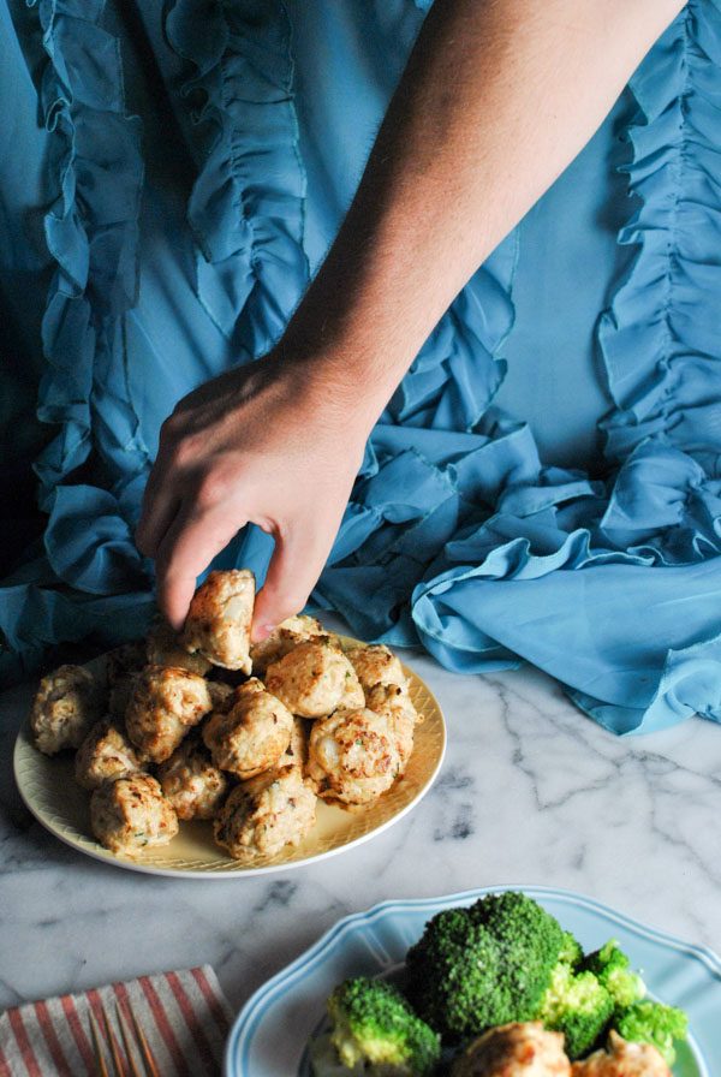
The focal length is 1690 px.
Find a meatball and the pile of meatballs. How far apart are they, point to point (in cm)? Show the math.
Meatball: at (266, 815), depth: about 81.6 cm
Pile of meatballs: at (228, 727), depth: about 83.8 cm
Offset across the image: about 4.4 cm
Depth offset = 83.8 - 81.6 = 2.2 cm
Straight-line distance = sqrt(offset across the image^2 + depth offset^2) = sqrt(4.4^2 + 2.2^2) = 4.9 cm
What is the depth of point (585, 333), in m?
1.117
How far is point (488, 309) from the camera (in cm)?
108.3
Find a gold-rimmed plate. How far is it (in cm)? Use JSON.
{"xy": [197, 834], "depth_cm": 84.8}
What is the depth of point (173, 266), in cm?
103.1
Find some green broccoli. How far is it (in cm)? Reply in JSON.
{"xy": [483, 964], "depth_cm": 70.9}
